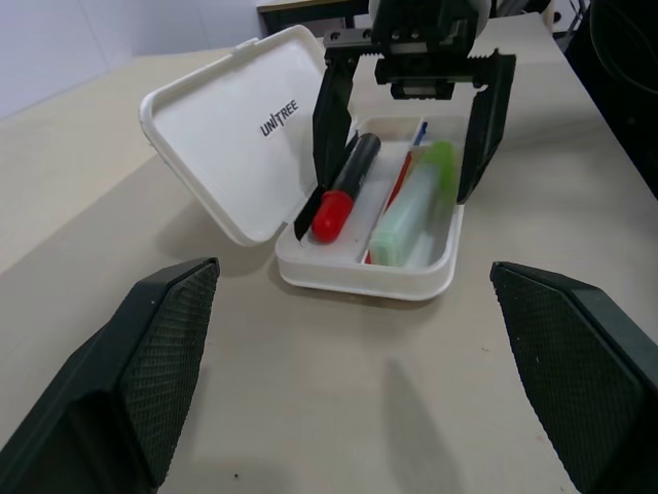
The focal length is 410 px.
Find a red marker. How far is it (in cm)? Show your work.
Pixel: (339, 200)
Edges: (334, 182), (358, 192)
Size in the image = √((358 − 334)² + (192 − 182)²) = 26 px
True size ≈ 1.5 cm
Distance = focal length × true size / size in the image = 410 × 1.5 / 26 = 23.7 cm
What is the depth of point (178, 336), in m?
0.076
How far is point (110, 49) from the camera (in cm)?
74.2
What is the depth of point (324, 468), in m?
0.129
